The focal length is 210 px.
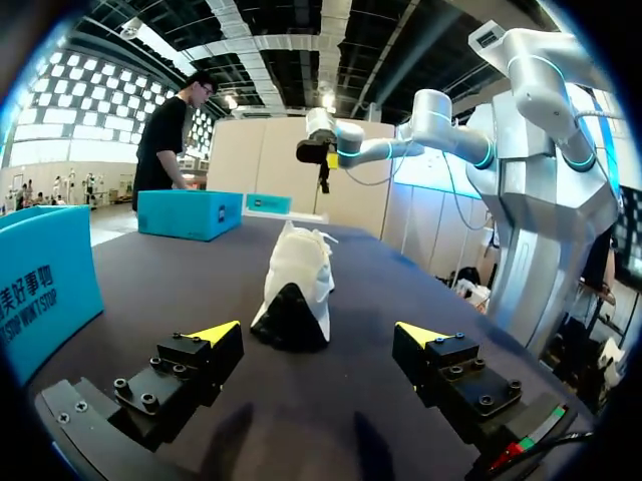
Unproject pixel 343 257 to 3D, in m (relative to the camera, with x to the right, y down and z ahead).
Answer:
(0.070, 0.034, 0.611)

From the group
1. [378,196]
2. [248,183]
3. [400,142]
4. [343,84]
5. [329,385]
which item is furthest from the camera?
[343,84]

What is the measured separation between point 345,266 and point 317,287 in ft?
1.068

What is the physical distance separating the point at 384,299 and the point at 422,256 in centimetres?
248.3

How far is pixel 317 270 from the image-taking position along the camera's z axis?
0.674 feet

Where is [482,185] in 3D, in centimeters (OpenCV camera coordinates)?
(56.2, -20.6, 55.4)

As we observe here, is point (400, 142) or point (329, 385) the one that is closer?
point (329, 385)

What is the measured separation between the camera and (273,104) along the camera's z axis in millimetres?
5274

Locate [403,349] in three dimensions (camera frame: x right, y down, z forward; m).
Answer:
(0.043, 0.052, 0.092)

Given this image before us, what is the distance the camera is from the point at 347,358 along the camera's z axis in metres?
0.208

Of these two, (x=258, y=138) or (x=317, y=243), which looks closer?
(x=317, y=243)

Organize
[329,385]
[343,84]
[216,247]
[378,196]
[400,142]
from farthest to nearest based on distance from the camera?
[343,84] → [378,196] → [400,142] → [216,247] → [329,385]

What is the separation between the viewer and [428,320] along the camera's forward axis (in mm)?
297

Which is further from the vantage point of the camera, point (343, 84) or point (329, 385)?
point (343, 84)

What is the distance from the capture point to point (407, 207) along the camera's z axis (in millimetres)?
2322

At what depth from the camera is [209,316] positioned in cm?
23.9

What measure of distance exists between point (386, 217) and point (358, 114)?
534.1 centimetres

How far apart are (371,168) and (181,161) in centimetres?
376.8

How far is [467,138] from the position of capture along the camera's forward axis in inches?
18.33

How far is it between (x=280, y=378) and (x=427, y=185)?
6.908 ft

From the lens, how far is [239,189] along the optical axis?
2.534m

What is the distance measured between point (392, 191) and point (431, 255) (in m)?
1.006

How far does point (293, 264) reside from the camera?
20.2 cm
